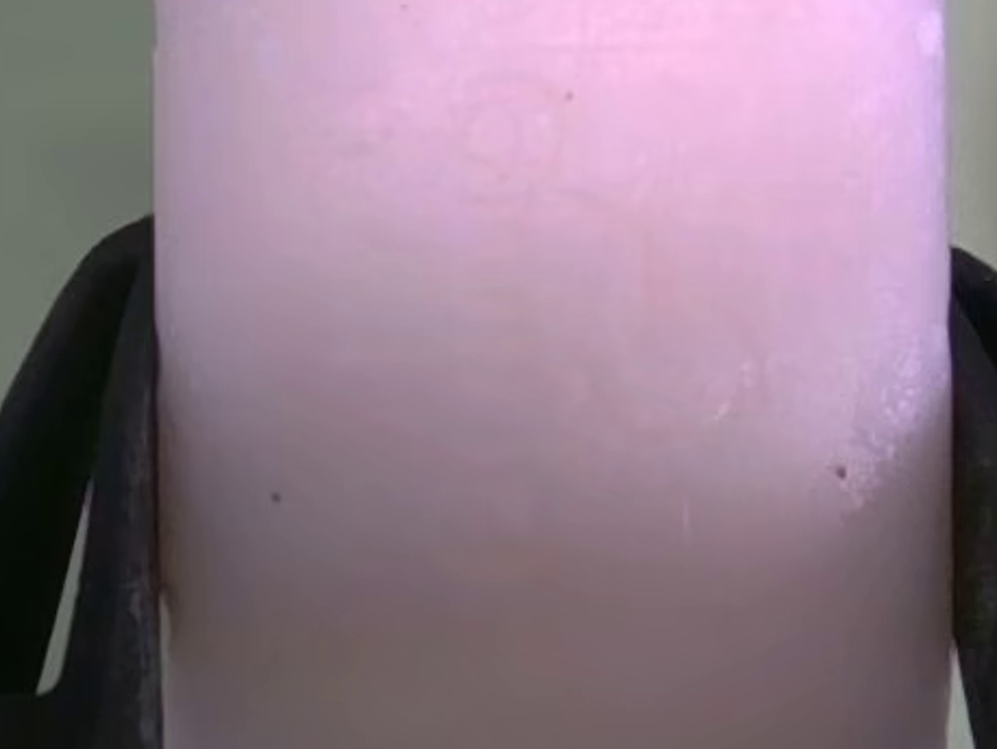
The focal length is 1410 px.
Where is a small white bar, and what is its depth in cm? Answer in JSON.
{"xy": [549, 64], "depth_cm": 10.6}
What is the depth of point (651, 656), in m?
0.108
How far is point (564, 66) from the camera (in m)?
0.106
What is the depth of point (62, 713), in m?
0.083
